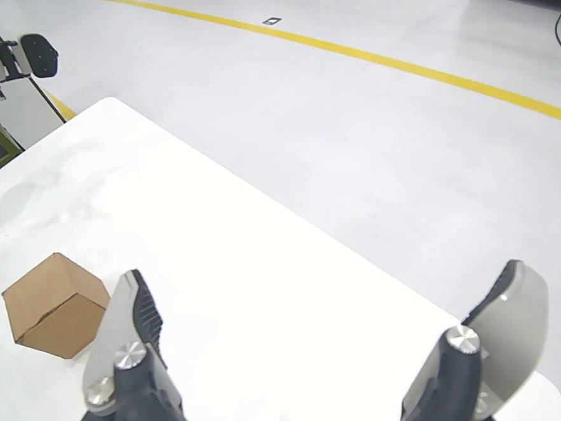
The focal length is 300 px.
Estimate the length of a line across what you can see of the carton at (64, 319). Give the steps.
Real span: about 11.2 cm
Edges: (27, 272), (85, 346)
Span in pixels = sqrt((85 - 27)^2 + (346 - 272)^2) = 94 px
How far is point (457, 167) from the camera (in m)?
1.259
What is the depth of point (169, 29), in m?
2.303
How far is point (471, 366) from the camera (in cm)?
7.3
